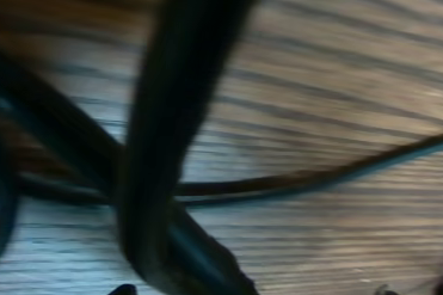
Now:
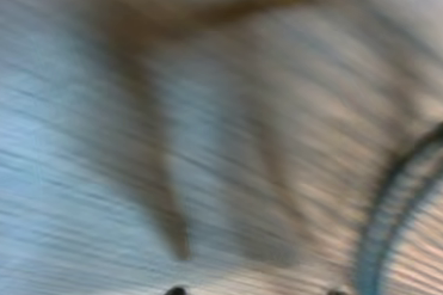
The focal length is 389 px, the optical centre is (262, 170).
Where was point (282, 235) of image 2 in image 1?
out of view
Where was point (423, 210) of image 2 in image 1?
out of view
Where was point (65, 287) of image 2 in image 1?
out of view
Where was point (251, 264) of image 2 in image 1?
out of view
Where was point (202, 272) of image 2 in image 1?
out of view
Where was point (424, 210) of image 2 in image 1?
out of view
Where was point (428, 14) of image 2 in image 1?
out of view
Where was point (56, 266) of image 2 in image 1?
out of view
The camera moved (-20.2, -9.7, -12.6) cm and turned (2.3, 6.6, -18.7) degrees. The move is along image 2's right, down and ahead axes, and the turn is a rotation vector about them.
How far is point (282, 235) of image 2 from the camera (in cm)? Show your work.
Match in image 1: out of view, so can't triangulate
Depth ≈ 10.1 cm
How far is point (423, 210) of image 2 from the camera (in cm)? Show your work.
Match in image 1: out of view, so can't triangulate
Depth ≈ 10.4 cm
